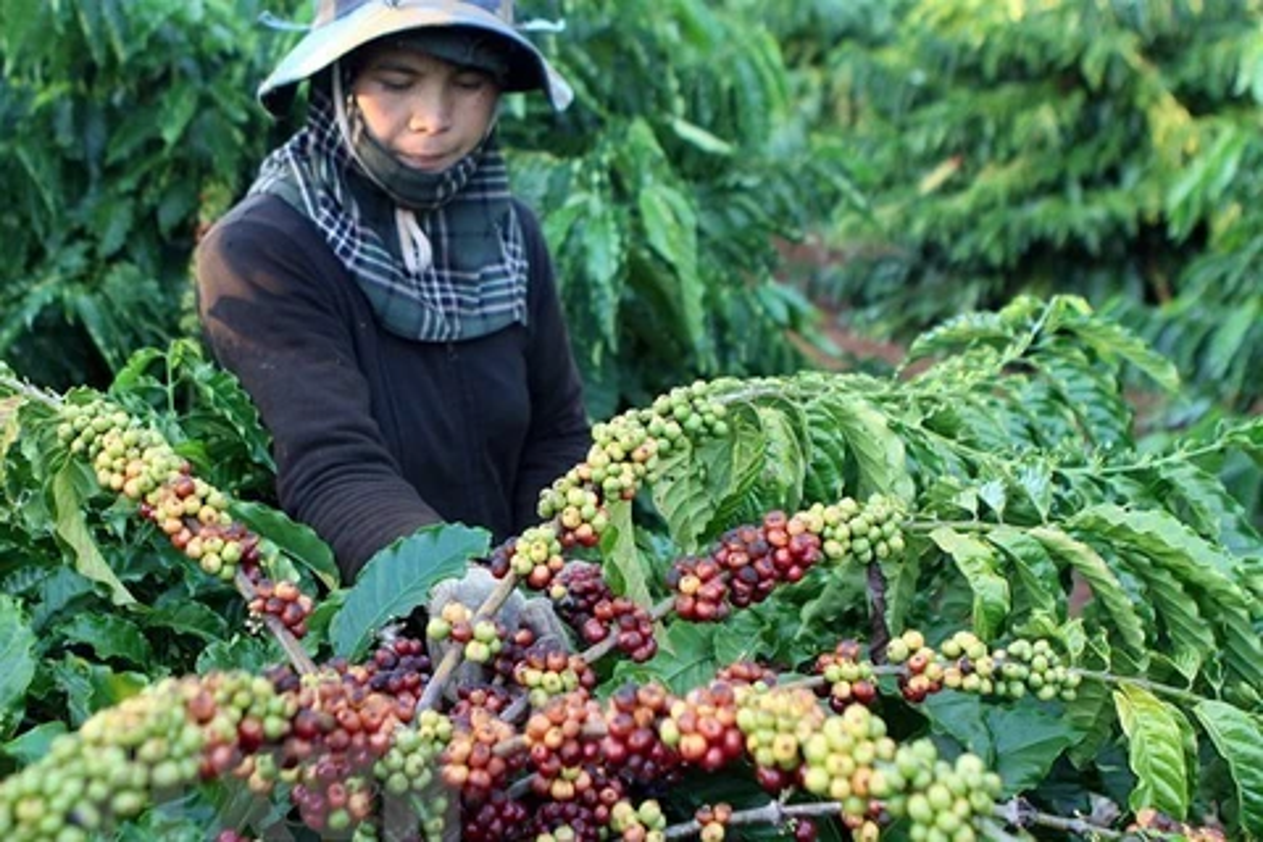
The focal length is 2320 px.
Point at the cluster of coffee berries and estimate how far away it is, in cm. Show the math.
Position in the image: (159, 485)
Opposite edges: (67, 403), (251, 569)
Size in the image = sqrt((251 - 67)^2 + (569 - 403)^2) = 248 px
Actual size: about 17.2 cm
Depth = focal length * actual size / size in the image = 2320 * 17.2 / 248 = 160.9 cm
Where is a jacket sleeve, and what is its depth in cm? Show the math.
Position in the image: (303, 377)
Opposite edges: (238, 209), (374, 551)
Size in the image = sqrt((374 - 238)^2 + (551 - 209)^2) = 368 px
Actual size: about 32.9 cm
Depth = focal length * actual size / size in the image = 2320 * 32.9 / 368 = 207.4 cm
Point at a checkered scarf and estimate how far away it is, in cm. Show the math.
Position in the image: (409, 230)
Opposite edges: (285, 143), (524, 309)
Size in the image = sqrt((524 - 285)^2 + (309 - 143)^2) = 291 px
Actual size: about 27.9 cm
Depth = focal length * actual size / size in the image = 2320 * 27.9 / 291 = 222.4 cm
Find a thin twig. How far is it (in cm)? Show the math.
Position in the image: (461, 651)
Opposite edges: (417, 711), (514, 574)
Size in the image = sqrt((514 - 417)^2 + (711 - 574)^2) = 168 px
Actual size: about 11.3 cm
Depth = focal length * actual size / size in the image = 2320 * 11.3 / 168 = 156.0 cm
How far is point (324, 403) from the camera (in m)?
2.037
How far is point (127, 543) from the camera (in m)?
1.843
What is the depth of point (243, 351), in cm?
208.4
